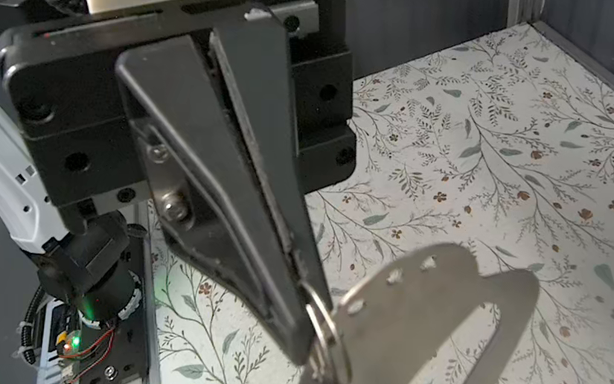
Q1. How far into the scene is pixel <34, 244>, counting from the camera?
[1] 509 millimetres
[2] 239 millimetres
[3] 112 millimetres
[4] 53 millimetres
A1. 1

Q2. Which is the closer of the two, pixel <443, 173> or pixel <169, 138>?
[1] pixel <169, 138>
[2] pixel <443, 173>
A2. 1

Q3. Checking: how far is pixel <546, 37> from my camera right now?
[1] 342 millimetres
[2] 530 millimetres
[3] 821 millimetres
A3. 3

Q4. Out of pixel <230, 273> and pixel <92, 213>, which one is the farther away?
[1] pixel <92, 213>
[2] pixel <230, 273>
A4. 1

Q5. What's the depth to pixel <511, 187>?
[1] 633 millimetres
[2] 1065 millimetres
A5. 1

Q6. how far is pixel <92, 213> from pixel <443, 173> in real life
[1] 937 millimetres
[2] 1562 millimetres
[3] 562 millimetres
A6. 3

